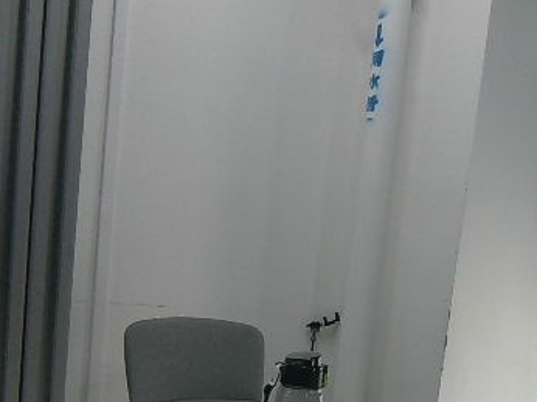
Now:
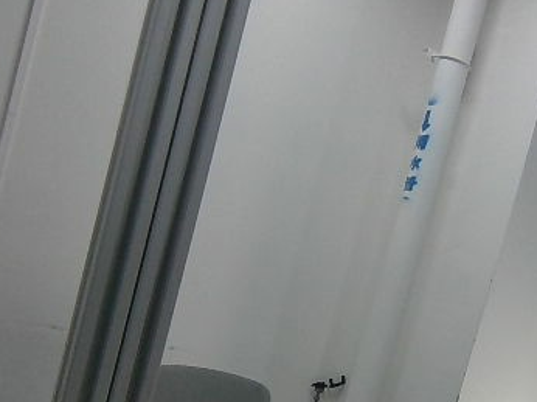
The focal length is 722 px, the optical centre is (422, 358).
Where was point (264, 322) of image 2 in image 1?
[248, 268]
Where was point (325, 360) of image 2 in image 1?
[315, 299]
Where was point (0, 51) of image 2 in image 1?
out of view
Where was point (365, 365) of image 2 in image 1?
[354, 294]
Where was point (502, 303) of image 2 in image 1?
[480, 211]
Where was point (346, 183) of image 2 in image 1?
[308, 116]
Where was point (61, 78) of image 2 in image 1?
hidden
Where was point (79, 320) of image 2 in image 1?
out of view
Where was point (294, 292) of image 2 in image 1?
[273, 234]
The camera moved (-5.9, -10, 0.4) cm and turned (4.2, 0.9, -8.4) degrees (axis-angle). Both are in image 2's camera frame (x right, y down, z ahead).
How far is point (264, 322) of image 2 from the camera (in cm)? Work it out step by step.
In image 1: (248, 268)
Lens distortion: small
Without the rotation = (248, 268) rotated by (-4.2, -0.9, 8.4) degrees = (248, 296)
Shift in y = 296 - 322 = -26 px
Pixels from centre = 296 - 358 = -62 px
Depth = (focal length × move down - pixels from centre × move ahead) / shift = (722 × (-10) - (-62) × 0.4) / (-26) = (-7220 - (-24.8)) / (-26) = -7195.2 / (-26) = 276.7 cm
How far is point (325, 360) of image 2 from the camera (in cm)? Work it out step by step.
In image 1: (315, 299)
Lens distortion: small
Without the rotation = (315, 299) rotated by (-4.2, -0.9, 8.4) degrees = (310, 336)
Shift in y = 336 - 360 = -24 px
Pixels from centre = 336 - 358 = -22 px
Depth = (focal length × move down - pixels from centre × move ahead) / shift = (722 × (-10) - (-22) × 0.4) / (-24) = (-7220 - (-8.8)) / (-24) = -7211.2 / (-24) = 300.5 cm
